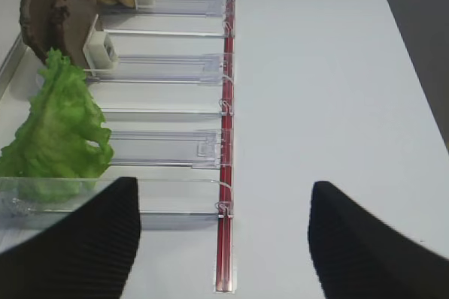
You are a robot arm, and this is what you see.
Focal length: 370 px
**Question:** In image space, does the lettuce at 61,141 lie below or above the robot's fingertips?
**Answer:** above

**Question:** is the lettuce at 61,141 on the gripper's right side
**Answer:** no

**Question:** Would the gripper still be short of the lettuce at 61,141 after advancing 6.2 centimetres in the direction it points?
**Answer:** yes

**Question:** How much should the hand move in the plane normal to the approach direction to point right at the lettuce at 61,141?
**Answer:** 12.7 centimetres left, 4.9 centimetres down

